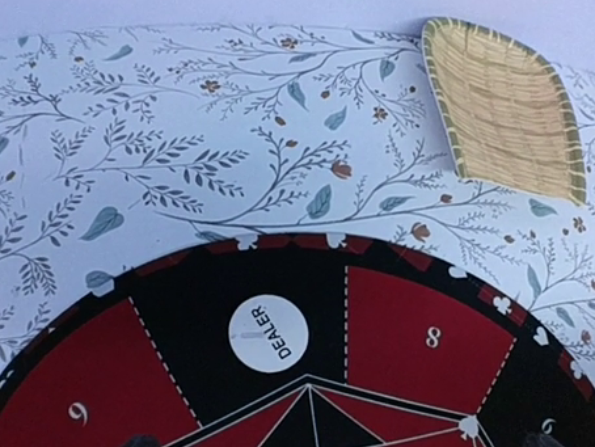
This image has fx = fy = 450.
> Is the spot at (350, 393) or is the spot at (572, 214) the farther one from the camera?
The spot at (572, 214).
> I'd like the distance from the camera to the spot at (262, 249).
Around 284 mm.
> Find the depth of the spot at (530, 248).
Around 327 mm.
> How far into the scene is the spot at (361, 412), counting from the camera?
Around 244 mm.
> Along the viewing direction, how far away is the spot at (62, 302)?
Around 246 mm.
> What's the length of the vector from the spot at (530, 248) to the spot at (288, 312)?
Around 205 mm.
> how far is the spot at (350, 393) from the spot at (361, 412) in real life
Around 13 mm.
